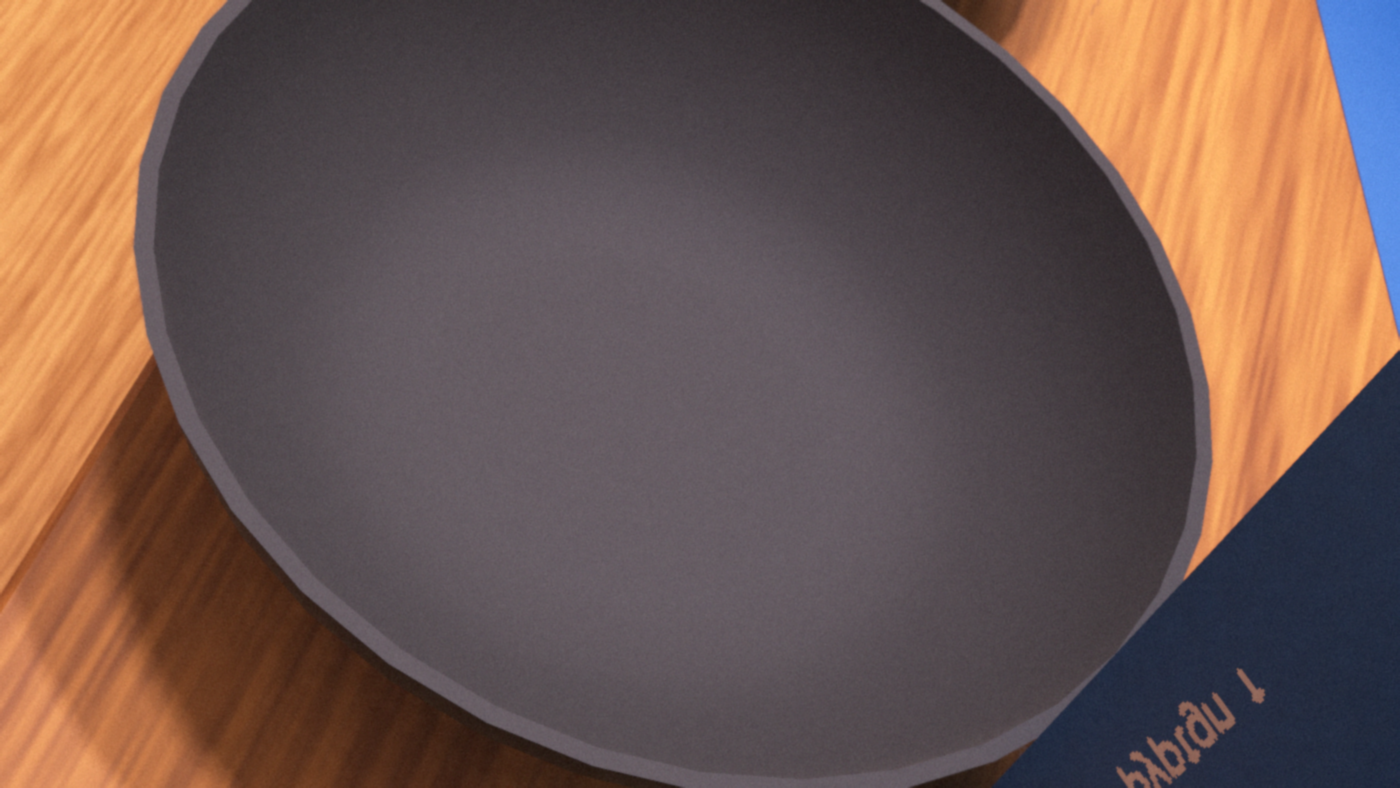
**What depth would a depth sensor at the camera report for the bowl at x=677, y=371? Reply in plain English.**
The camera's distance to the bowl at x=677, y=371 comes out to 43.1 cm.

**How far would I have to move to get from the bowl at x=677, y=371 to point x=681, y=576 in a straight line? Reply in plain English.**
The real-world distance between the bowl at x=677, y=371 and point x=681, y=576 is approximately 4.3 cm.

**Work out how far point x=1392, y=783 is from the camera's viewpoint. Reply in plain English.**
The distance from the camera to point x=1392, y=783 is 28.8 cm.

